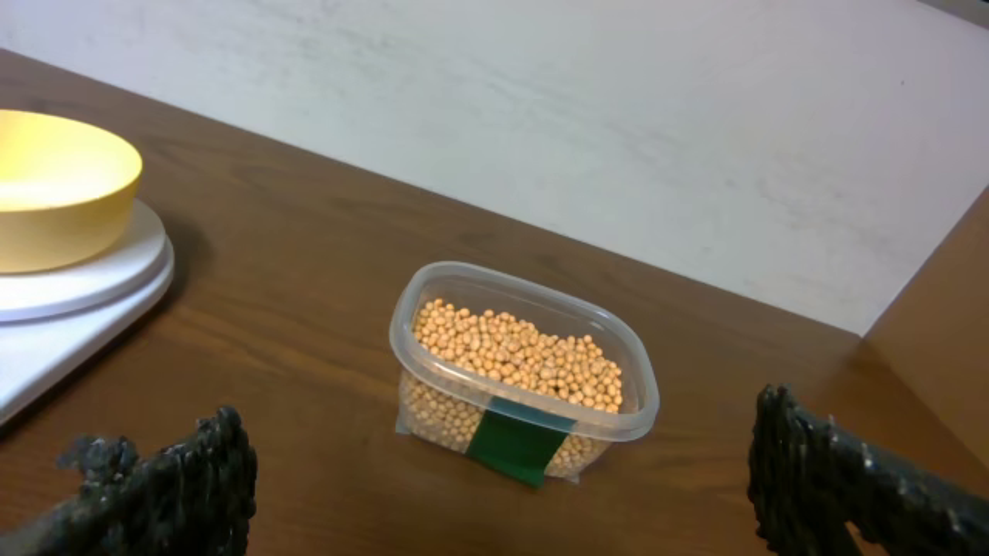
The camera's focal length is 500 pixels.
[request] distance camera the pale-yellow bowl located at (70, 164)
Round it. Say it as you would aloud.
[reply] Thirty-one centimetres
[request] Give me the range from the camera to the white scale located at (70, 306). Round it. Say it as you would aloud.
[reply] Twenty-six centimetres
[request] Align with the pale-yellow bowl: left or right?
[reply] Left
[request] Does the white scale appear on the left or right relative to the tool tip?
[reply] Left
